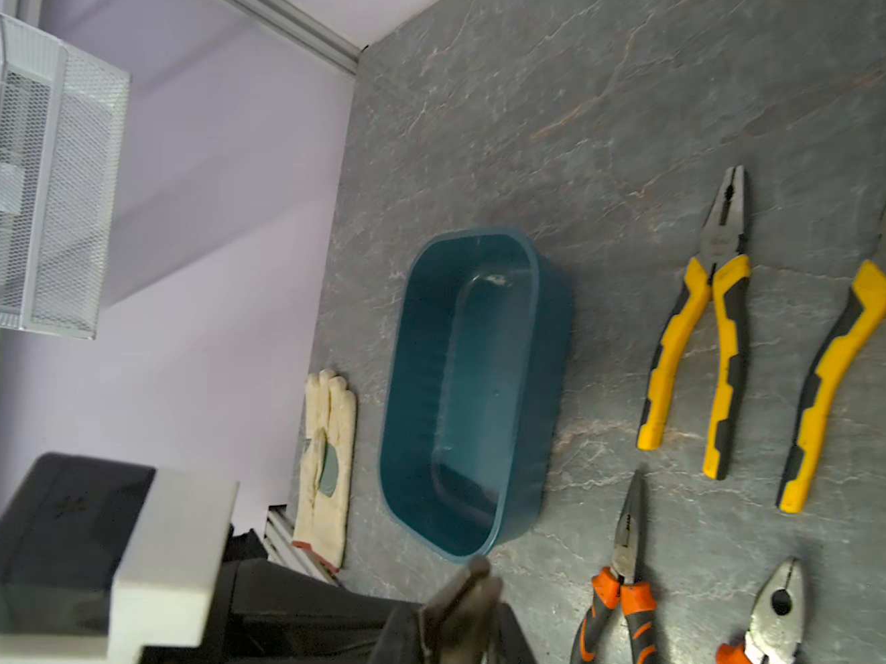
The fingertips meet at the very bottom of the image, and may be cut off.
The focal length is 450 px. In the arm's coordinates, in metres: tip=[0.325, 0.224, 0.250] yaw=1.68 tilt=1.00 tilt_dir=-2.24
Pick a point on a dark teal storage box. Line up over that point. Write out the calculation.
Dark teal storage box: pixel (485, 325)
Going straight down, the gripper lands at: (449, 634)
Offset right in the picture ≈ -0.209 m (measured in the arm's xy plane; from this camera angle, the point appears right of the landing spot)
Offset up in the picture ≈ 0.151 m
Picture right, in the arm's axes = (cos(yaw), sin(yaw)) = (cos(1.68), sin(1.68)) = (-0.109, 0.994)
Picture up, in the arm's axes = (-sin(yaw), cos(yaw)) = (-0.994, -0.109)
Move = offset right × picture right + offset up × picture up = -0.209 × (-0.109, 0.994) + 0.151 × (-0.994, -0.109) = (-0.127, -0.224) m
New position = tip + move = (0.325, 0.224) + (-0.127, -0.224) = (0.198, 0.000) m
Length of the move = √((-0.127)² + (-0.224)²) = 0.257 m
Already lined up (within 0.02 m)? 0.257 ≥ 0.02, so no
